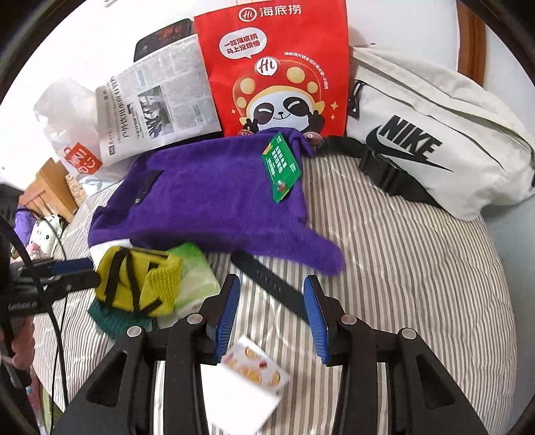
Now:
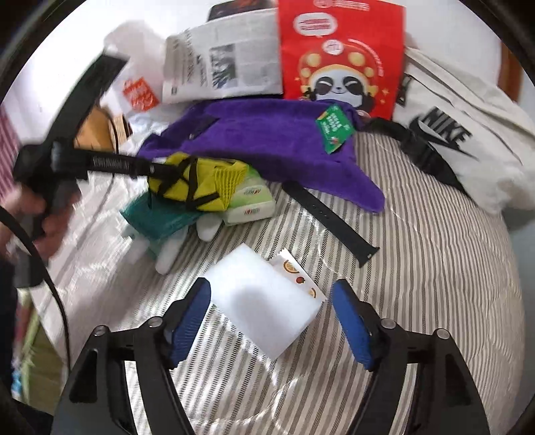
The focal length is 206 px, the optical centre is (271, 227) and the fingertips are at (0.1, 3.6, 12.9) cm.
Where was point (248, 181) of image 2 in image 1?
[190, 272]
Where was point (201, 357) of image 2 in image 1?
out of view
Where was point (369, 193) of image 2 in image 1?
[324, 255]
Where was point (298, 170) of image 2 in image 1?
[243, 242]
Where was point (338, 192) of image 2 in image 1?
[290, 257]
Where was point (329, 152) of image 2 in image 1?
[278, 201]
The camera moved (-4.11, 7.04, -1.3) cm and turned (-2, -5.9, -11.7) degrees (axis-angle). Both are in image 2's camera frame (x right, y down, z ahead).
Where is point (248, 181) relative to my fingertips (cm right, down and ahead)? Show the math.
Match in image 1: (190, 272)
Lens distortion: small
Corrected for the turn = (190, 272) rotated by (2, 5.9, 11.7) degrees = (208, 249)
Shift in y = 249 − 181 = 68 px
Pixels from centre = 249 − 227 = 22 px
Depth = (focal length × move down − pixels from centre × move ahead) ÷ shift = (206 × 7.04 − 22 × (-1.3)) ÷ 68 = (1450.24 − (-28.6)) ÷ 68 = 1478.84 ÷ 68 = 21.7 cm
Right of the camera = (x − centre x) × depth ÷ focal length = (248 − 271) × 21.7 ÷ 206 = -2.4 cm
Down from the camera = (y − centre y) × depth ÷ focal length = (181 − 227) × 21.7 ÷ 206 = -4.8 cm
Offset = (right, down, depth) − fingertips = (-2.4, -4.8, 21.7) − (0.1, 3.6, 12.9) = (-2.5, -8.4, 8.8) cm
Would closing now pinch that exact spot? no
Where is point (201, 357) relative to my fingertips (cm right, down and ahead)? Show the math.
Match in image 1: out of view, so can't triangulate
Estimated depth ≈ 13.9 cm
Right of the camera ≈ -5.8 cm
Down from the camera ≈ 10.8 cm
Offset = (right, down, depth) − fingertips = (-5.8, 10.8, 13.9) − (0.1, 3.6, 12.9) = (-5.9, 7.2, 1.0) cm
Would closing now pinch that exact spot? no
